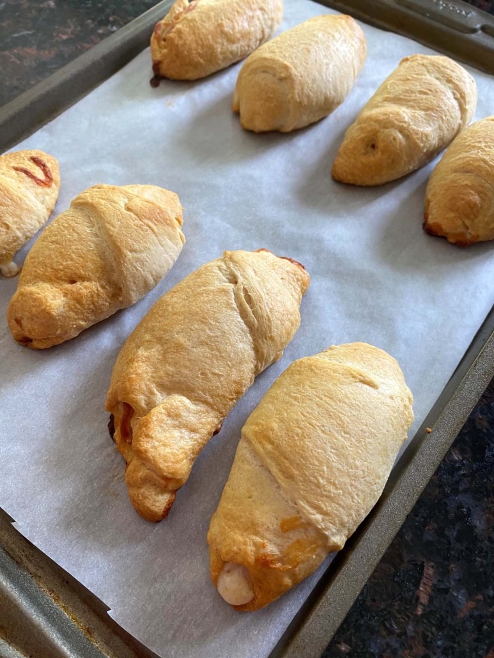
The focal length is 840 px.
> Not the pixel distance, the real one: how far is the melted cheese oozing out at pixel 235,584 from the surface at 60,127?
9.8 in
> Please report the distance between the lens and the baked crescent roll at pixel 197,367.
12.7 in
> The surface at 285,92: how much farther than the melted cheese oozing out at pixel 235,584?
5.0 in
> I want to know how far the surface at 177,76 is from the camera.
17.6 in
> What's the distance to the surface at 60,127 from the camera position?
16.7 in
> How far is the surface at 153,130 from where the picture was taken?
16.9 in
